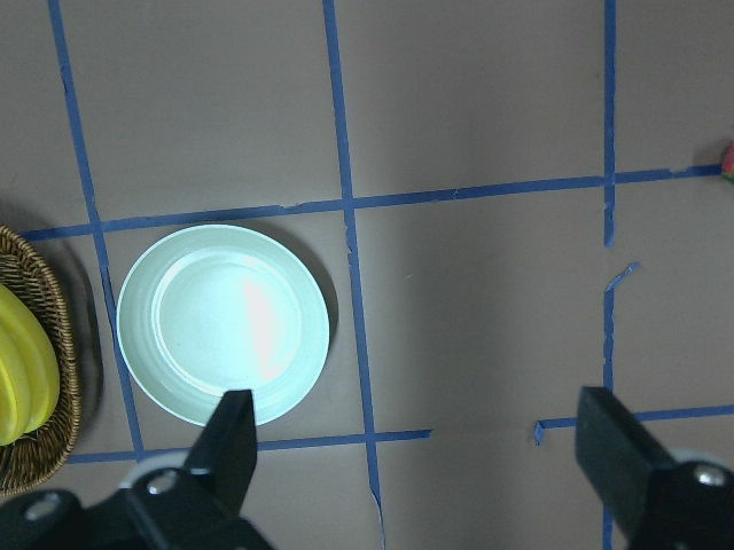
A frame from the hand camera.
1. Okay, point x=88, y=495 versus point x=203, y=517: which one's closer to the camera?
Point x=203, y=517.
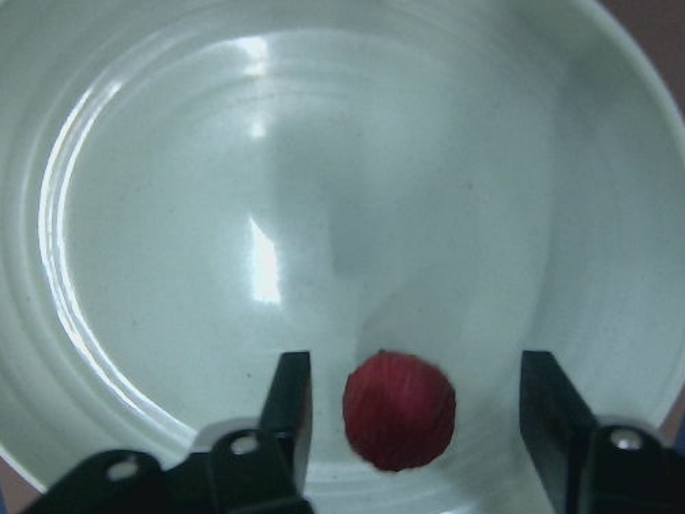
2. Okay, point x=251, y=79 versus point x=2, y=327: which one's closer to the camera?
Point x=251, y=79.
